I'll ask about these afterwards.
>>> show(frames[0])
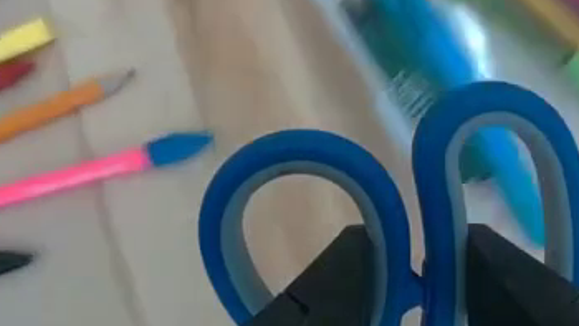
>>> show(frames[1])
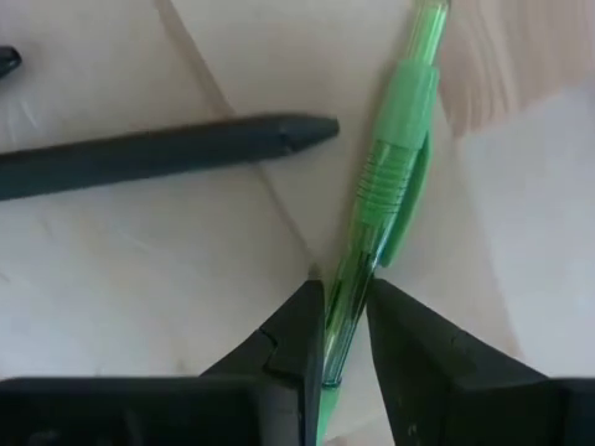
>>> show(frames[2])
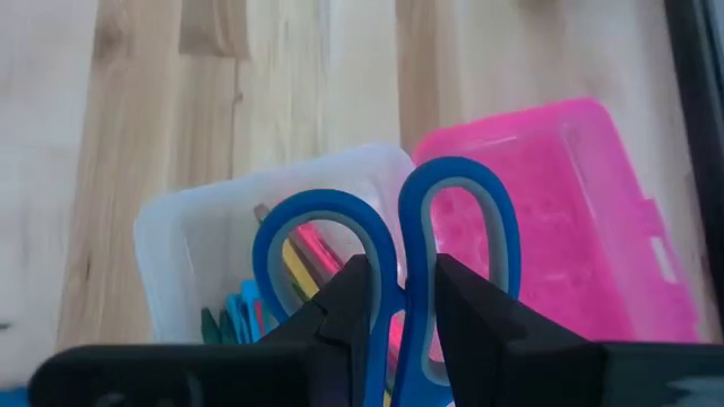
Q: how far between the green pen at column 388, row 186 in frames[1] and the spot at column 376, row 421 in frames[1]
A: 81 millimetres
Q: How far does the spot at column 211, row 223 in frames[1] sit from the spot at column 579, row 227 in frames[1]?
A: 99 millimetres
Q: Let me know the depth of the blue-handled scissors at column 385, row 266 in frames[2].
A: 99 millimetres
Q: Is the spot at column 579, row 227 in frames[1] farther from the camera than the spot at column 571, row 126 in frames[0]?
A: no
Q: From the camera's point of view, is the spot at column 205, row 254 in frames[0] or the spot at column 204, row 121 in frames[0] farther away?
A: the spot at column 204, row 121 in frames[0]
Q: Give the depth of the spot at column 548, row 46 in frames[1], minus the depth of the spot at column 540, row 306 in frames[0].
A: 21 millimetres
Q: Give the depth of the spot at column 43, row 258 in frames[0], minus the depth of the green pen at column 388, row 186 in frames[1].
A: 129 millimetres
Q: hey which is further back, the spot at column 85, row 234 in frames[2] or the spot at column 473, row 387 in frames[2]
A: the spot at column 85, row 234 in frames[2]
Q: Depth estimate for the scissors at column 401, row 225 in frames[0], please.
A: 98 millimetres
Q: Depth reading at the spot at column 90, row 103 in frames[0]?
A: 220 millimetres
